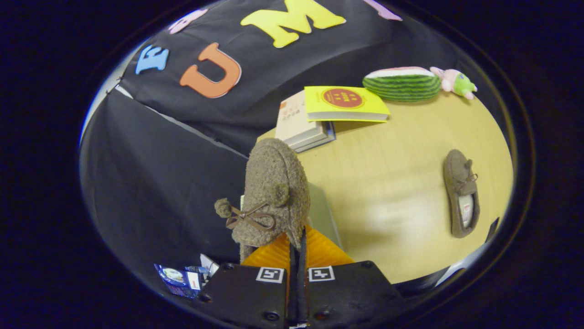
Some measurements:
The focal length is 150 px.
Report the depth difference of the yellow book @ (344,104) with respect to the surface at (381,261).
A: 15cm B: 10cm
-> A: 15cm
Report the depth difference of the surface at (184,117) with respect to the wooden table @ (393,183).
A: 31cm B: 4cm C: 8cm D: 16cm
-> A: 31cm
How much greater is the camera distance to the surface at (313,62) than to the surface at (387,76)?
A: 6cm B: 13cm C: 28cm
-> B: 13cm
